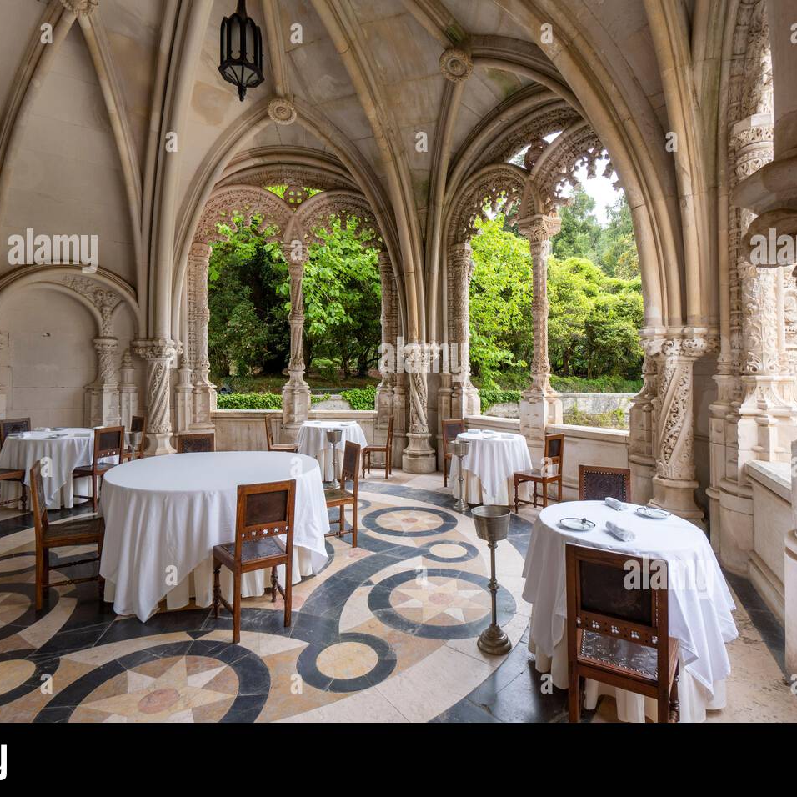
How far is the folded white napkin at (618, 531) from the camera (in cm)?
227.7
